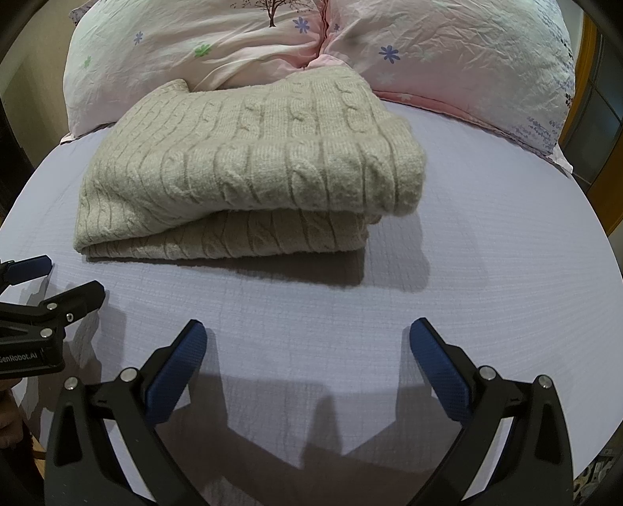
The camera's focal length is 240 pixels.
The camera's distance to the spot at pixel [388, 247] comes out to 140 millimeters.
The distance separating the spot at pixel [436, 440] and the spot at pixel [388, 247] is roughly 113 millimeters.
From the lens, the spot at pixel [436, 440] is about 77 millimeters away.
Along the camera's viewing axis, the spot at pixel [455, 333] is 109 millimeters out.
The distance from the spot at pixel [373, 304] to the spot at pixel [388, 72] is 327 millimeters.
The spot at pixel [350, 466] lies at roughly 72 millimeters from the camera.
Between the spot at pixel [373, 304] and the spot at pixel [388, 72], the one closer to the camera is the spot at pixel [373, 304].
